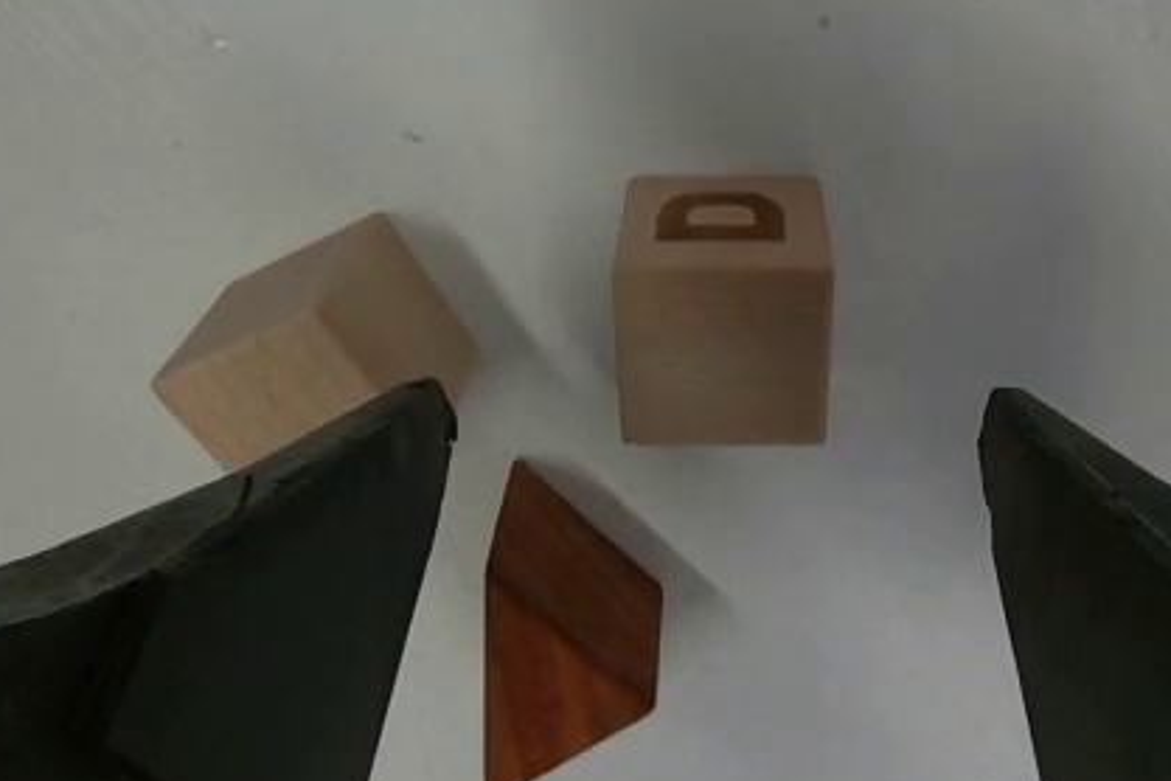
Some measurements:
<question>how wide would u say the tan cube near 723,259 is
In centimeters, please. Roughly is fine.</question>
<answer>Roughly 3 centimeters</answer>
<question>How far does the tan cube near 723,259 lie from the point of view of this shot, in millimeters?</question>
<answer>Roughly 148 millimeters</answer>
